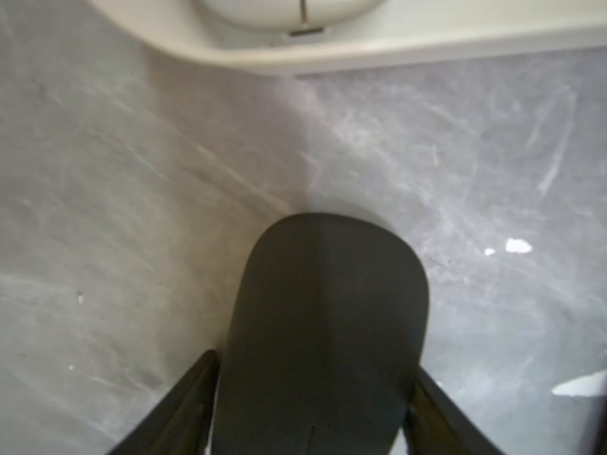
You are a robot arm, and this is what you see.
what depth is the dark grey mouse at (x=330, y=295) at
7.2 centimetres.
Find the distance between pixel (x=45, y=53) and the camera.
About 6.7 centimetres from the camera.
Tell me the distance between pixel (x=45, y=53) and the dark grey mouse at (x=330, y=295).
About 9.9 centimetres apart.
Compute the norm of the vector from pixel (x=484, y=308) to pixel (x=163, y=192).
Just about 11.2 centimetres.
